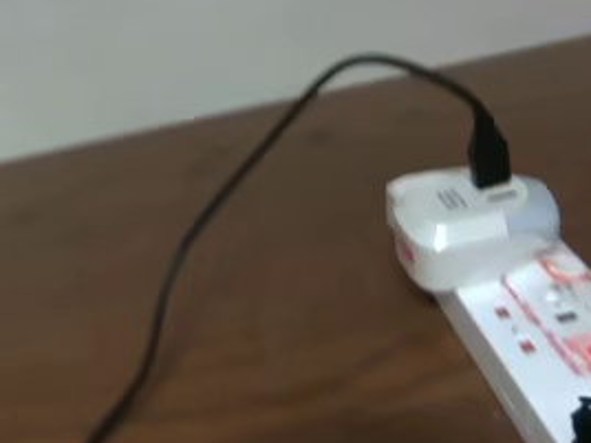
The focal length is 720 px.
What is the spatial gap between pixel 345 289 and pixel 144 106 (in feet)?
0.945

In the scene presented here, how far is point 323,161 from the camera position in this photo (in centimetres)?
52.0

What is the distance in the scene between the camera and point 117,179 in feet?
1.770

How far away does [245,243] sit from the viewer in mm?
443

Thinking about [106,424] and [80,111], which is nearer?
[106,424]

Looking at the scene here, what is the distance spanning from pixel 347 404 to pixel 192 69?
353mm

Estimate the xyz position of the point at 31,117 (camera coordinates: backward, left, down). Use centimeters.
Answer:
(-58.0, 22.2, -8.8)

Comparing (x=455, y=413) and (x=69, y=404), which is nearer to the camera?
(x=455, y=413)

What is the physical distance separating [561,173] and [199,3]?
29.3cm

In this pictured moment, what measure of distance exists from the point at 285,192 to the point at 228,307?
0.399 feet

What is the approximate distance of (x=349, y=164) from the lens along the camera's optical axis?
511mm

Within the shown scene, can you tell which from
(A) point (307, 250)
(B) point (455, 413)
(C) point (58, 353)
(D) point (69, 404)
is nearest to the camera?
(B) point (455, 413)

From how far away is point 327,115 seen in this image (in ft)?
1.914

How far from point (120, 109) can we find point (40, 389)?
11.88 inches

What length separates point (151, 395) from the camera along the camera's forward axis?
34.1cm

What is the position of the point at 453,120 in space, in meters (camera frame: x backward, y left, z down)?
(-0.546, -0.112, -0.074)

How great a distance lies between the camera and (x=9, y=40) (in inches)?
21.49

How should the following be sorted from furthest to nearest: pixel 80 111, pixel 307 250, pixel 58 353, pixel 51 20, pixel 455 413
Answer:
pixel 80 111 > pixel 51 20 > pixel 307 250 > pixel 58 353 > pixel 455 413

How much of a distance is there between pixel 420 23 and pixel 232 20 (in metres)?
0.155

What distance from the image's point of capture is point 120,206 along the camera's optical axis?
0.505 metres

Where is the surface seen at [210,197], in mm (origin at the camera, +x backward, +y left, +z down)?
(-497, 60, -17)

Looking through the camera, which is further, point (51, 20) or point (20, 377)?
point (51, 20)

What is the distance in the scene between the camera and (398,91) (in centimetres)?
60.5
